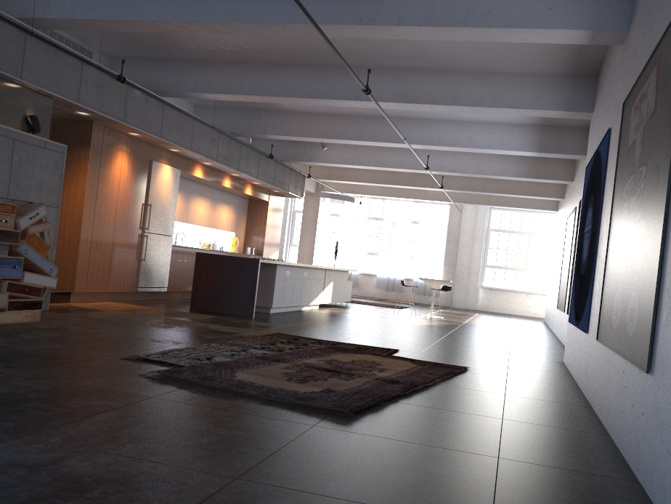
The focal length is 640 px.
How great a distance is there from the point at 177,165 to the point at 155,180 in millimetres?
866

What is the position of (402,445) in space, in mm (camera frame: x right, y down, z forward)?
(384, 1102, 3626)

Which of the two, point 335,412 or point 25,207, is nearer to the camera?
point 335,412

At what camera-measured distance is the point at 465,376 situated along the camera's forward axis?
21.5 ft

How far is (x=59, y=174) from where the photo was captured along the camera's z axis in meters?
8.49

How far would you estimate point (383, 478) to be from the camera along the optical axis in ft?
9.88

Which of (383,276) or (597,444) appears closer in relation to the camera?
(597,444)

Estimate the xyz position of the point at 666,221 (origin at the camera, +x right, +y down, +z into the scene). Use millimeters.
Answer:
(1821, -169, 3467)

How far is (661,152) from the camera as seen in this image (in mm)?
3759

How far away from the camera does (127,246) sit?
1088cm

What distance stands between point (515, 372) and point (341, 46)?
490cm

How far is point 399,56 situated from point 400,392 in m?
5.44

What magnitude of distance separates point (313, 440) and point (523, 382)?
3671 millimetres

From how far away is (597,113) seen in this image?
815 centimetres

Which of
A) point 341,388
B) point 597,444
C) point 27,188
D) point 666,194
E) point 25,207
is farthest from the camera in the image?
point 27,188

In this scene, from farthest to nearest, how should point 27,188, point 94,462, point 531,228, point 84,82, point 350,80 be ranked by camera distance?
point 531,228 → point 350,80 → point 84,82 → point 27,188 → point 94,462

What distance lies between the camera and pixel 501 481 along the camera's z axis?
314cm

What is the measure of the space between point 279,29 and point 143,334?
3638mm

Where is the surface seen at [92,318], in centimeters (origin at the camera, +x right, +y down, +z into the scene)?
(-299, 83, 806)

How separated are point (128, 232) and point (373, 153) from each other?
6.70 meters

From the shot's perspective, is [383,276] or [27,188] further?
[383,276]

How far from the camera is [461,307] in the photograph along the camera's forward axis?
904 inches

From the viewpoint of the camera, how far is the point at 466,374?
22.0ft
